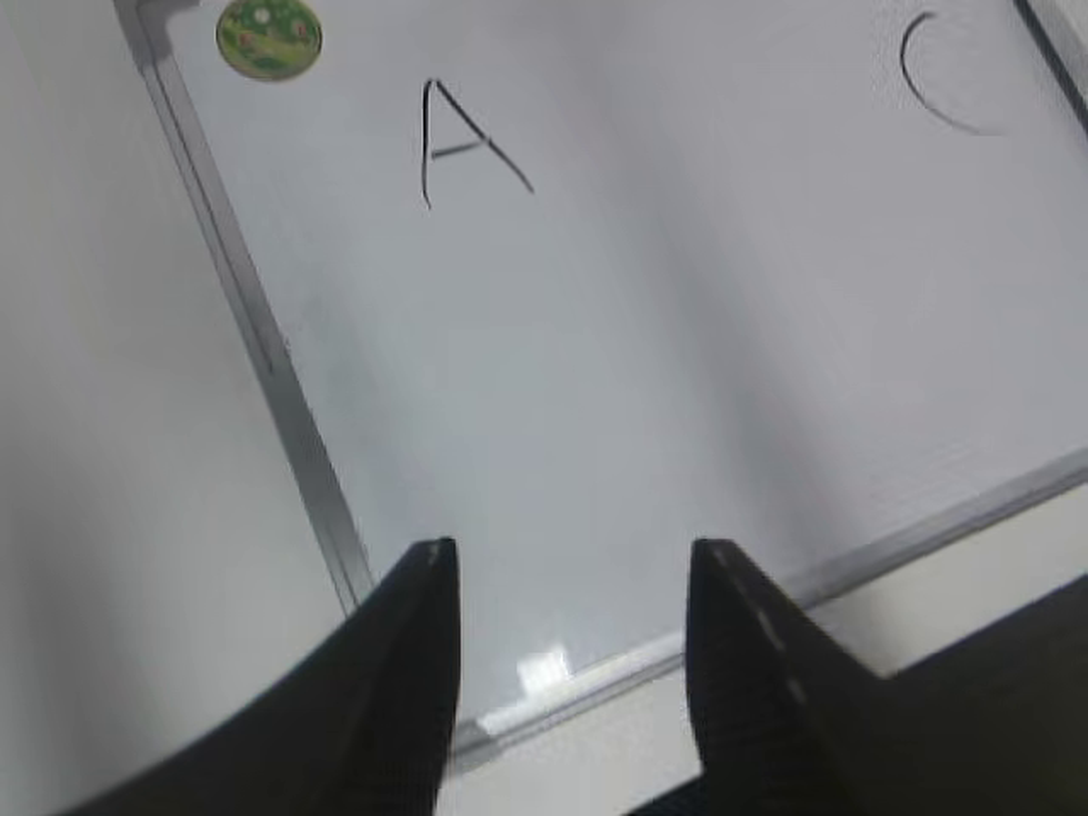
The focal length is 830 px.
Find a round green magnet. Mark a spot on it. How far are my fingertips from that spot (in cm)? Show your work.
Where the fingertips would meet: pixel (559, 600), depth ~ 12.0 cm
Round green magnet: pixel (271, 33), depth ~ 46.6 cm
Forward = object depth - fingertip depth = 46.6 - 12.0 = 34.6 cm
Right of the fingertips ~ -15.3 cm
Down from the fingertips ~ -22.4 cm
Total distance = sqrt(forward**2 + right**2 + down**2) = sqrt(34.6**2 + (-15.3)**2 + (-22.4)**2) = 44.0 cm
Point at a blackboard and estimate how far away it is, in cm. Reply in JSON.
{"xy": [680, 376], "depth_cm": 47.0}
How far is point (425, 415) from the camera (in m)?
0.44
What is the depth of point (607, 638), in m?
0.43
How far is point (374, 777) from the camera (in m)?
0.07
